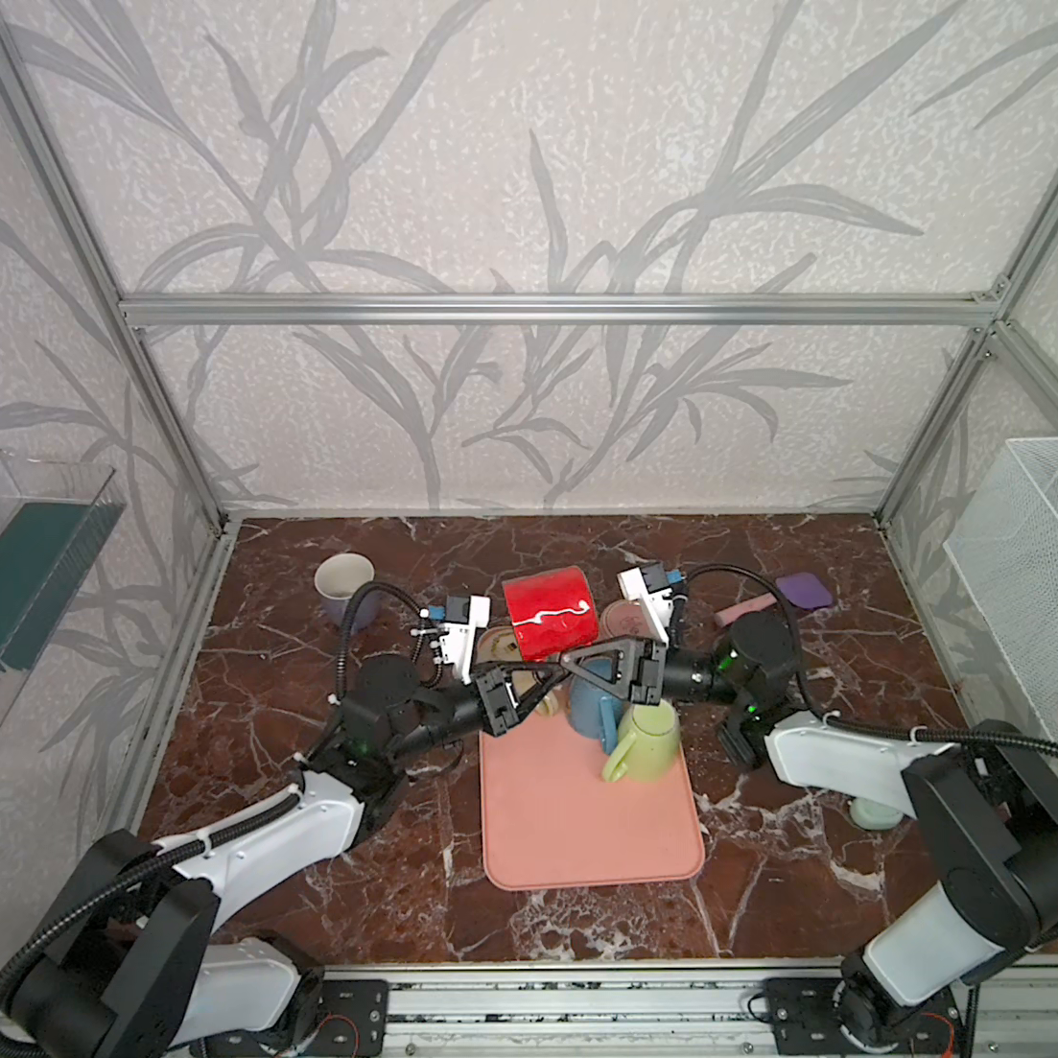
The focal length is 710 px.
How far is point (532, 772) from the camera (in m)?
0.924
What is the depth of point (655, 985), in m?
0.787
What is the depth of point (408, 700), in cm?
62.4
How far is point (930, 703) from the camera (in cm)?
100.9
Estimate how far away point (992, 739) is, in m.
0.502
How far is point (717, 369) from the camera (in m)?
1.077
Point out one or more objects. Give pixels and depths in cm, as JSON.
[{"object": "purple pink spatula", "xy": [804, 589], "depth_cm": 113.7}]
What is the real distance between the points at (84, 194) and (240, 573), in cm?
55.5
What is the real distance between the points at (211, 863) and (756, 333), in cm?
95.9
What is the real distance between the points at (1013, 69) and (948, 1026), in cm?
103.8
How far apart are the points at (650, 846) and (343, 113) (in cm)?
93.3
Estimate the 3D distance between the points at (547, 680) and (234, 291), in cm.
68.8
